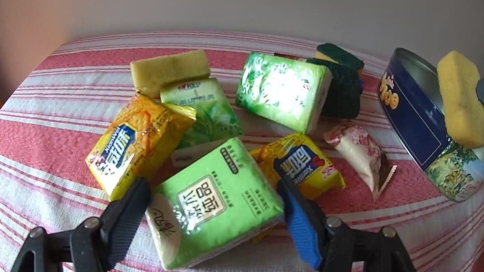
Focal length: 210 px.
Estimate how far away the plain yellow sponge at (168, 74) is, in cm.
17.8
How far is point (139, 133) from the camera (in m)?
0.13
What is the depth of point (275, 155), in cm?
13.9
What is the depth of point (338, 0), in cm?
27.8
